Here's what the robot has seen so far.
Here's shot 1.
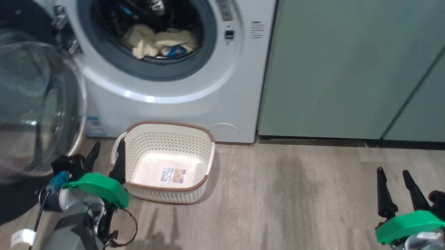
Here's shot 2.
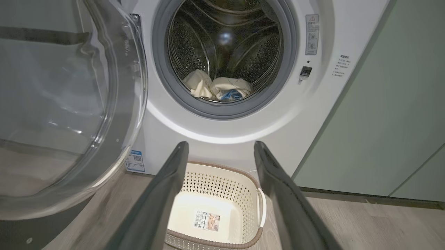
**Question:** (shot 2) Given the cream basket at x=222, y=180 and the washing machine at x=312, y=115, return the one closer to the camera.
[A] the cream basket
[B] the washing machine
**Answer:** B

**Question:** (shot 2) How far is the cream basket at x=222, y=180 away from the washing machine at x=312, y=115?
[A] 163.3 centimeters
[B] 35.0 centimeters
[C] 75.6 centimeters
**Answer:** B

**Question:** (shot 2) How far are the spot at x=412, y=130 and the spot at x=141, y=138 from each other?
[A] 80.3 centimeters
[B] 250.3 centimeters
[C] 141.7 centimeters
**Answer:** A

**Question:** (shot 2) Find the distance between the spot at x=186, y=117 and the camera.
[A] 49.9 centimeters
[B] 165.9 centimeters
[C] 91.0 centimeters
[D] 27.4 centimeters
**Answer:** A

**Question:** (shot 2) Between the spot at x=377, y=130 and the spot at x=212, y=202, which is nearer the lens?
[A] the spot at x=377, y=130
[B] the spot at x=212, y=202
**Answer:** A

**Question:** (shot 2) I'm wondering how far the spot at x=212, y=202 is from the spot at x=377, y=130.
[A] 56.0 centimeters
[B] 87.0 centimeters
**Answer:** A

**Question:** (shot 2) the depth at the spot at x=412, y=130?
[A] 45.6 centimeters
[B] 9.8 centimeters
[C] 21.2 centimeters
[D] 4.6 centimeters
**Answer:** A

